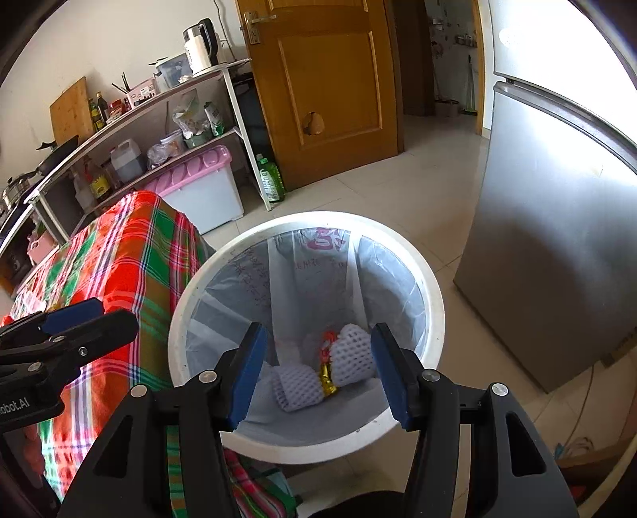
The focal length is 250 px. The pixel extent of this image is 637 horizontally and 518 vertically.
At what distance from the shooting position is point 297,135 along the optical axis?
1070 millimetres

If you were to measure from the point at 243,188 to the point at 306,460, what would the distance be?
1.422m

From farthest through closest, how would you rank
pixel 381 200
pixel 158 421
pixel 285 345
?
pixel 381 200 → pixel 285 345 → pixel 158 421

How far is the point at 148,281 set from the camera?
230 mm

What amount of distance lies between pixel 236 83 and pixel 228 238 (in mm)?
846

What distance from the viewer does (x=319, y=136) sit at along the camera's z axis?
1111 millimetres

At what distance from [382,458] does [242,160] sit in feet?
4.892

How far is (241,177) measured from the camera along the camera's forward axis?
52.52 inches

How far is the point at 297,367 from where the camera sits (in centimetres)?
32.6

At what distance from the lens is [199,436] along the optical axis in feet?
0.158

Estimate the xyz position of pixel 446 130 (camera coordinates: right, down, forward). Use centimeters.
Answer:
(117.5, -124.1, 172.8)

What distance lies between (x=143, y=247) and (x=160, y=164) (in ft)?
3.422

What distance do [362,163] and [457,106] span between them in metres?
2.059

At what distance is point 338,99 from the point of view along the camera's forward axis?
1011mm

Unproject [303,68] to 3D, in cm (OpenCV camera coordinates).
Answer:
(-5.9, -91.0, 84.5)

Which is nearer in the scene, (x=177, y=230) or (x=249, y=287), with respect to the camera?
(x=249, y=287)

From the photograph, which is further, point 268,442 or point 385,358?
point 268,442

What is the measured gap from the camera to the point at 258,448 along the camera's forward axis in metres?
0.122

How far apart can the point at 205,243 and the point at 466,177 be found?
4.484 ft

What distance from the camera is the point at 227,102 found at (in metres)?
1.041

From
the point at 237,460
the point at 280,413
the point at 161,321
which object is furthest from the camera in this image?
the point at 280,413

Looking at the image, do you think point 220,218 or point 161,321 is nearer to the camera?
point 161,321

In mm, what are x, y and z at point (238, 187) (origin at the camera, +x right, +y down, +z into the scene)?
(-464, -481, 1357)
